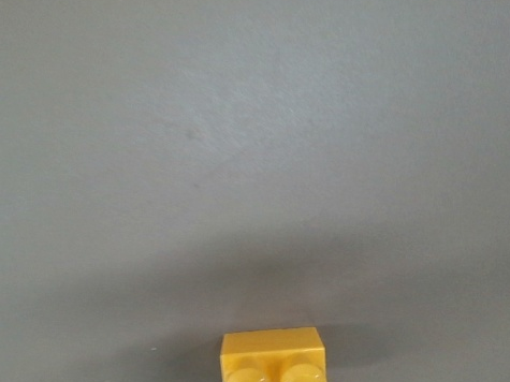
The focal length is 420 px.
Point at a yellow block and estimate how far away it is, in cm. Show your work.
Pixel: (267, 364)
Opposite edges: (221, 373), (325, 365)
Size in the image = sqrt((325 - 221)^2 + (373 - 365)^2) = 104 px
Physical size: about 6.2 cm
Distance from the camera = focal length * physical size / size in the image = 420 * 6.2 / 104 = 25.0 cm
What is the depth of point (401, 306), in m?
0.282
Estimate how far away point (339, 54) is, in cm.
25.8
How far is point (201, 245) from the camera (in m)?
0.275
